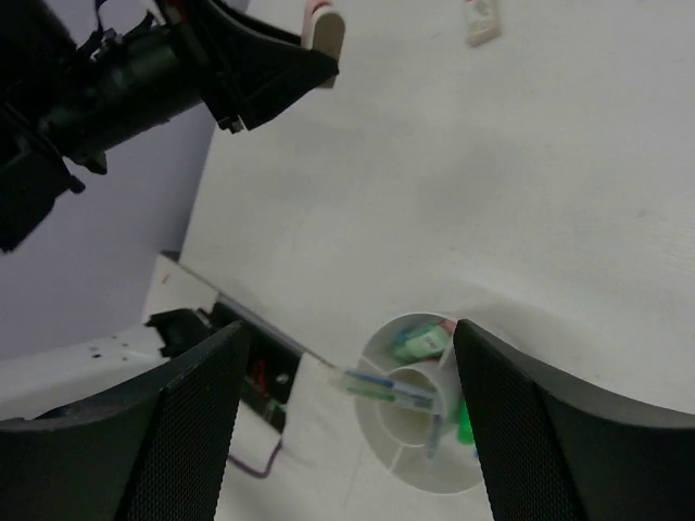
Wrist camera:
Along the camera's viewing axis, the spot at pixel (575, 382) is 4 inches out.
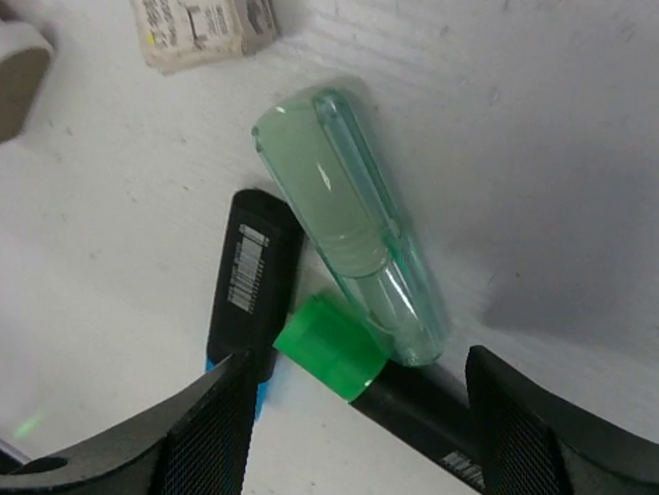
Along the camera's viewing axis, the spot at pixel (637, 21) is 4 inches out.
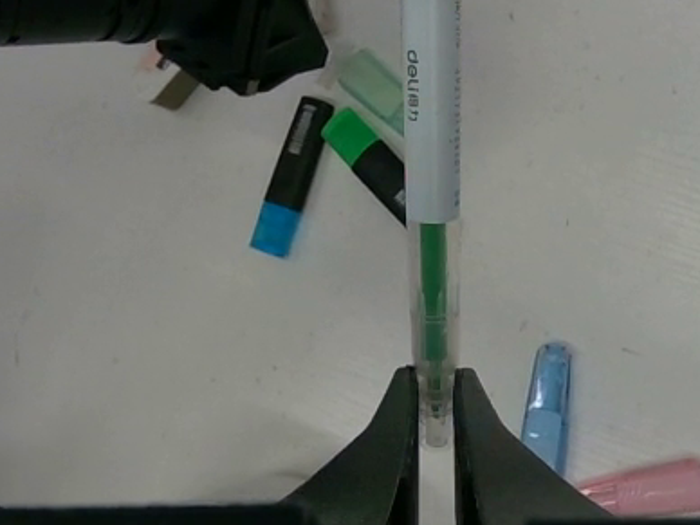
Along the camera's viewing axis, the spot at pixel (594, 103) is 16 inches out.
